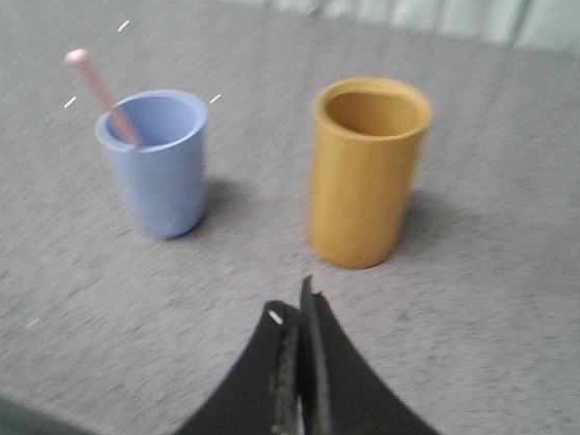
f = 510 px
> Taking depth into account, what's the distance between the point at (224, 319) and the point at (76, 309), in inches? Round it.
~4 inches
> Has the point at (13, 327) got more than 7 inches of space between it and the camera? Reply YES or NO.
YES
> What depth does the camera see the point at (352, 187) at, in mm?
~360 millimeters
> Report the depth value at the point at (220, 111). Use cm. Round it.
~59 centimeters
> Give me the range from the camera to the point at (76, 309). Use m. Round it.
~0.39 meters
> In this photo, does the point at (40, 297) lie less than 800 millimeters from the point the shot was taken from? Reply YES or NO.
YES
